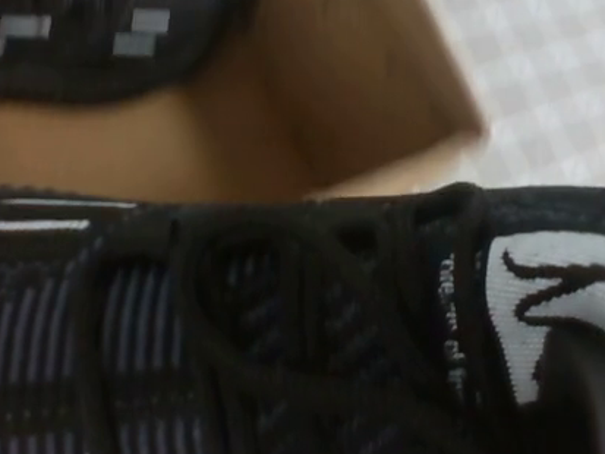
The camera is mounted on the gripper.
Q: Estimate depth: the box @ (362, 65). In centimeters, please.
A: Looks like 42.7 centimeters.
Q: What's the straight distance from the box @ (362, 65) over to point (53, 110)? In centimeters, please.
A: They're about 15.5 centimeters apart.
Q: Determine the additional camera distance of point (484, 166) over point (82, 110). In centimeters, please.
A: by 12.4 centimeters
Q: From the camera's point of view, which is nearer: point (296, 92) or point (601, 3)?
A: Closer: point (296, 92)
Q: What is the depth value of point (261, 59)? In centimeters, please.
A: About 49.2 centimeters from the camera.
